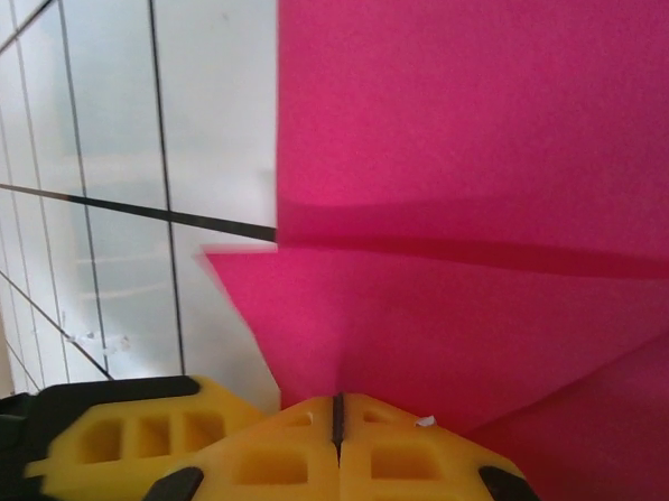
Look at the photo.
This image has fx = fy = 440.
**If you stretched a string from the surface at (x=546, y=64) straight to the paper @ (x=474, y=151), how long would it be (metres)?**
0.016 metres

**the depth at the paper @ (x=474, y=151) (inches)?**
2.9 inches

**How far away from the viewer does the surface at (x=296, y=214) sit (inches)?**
4.3 inches

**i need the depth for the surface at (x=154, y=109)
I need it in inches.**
6.2 inches

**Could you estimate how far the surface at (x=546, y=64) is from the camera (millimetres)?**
65 millimetres

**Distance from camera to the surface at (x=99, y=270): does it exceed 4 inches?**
Yes

